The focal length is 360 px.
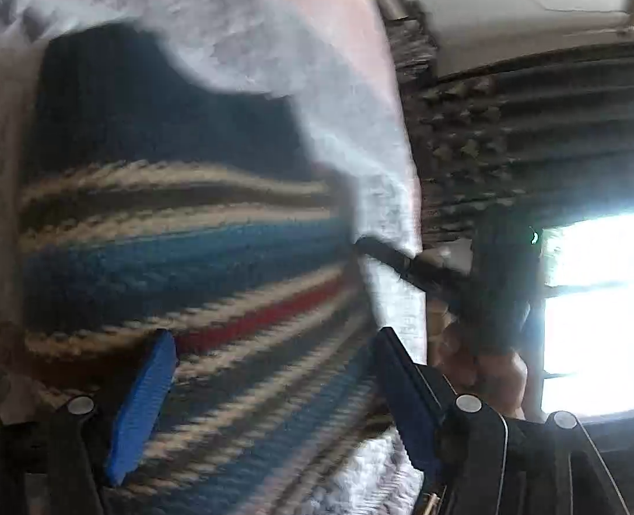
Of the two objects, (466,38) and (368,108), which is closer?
(368,108)

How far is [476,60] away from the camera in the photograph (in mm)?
2031

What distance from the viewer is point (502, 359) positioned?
0.785 ft

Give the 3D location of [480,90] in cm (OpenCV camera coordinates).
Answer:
(112.8, -108.8, 204.0)

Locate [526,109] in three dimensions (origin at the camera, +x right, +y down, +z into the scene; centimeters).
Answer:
(139.1, -91.8, 189.0)

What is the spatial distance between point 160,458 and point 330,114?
0.353 metres

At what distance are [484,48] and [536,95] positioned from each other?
49.9 centimetres

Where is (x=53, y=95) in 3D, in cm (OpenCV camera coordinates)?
(-9.3, -5.8, 9.3)

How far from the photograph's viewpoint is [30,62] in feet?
0.333

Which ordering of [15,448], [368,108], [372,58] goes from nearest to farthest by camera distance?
[15,448] < [368,108] < [372,58]

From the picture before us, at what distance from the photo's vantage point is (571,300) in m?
1.982

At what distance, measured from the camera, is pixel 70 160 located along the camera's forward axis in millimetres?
92

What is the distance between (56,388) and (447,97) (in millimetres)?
2556

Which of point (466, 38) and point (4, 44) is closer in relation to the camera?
point (4, 44)

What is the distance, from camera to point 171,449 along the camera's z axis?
104mm

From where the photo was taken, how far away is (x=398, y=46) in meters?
1.754

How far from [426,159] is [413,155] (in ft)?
0.315

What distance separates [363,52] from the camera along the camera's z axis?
520mm

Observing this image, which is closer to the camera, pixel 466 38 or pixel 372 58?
pixel 372 58

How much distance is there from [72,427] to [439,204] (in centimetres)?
232.3

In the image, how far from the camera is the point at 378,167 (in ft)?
1.580

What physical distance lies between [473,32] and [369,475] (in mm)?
2538

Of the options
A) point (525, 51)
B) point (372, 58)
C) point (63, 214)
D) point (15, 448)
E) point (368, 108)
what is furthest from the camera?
point (525, 51)
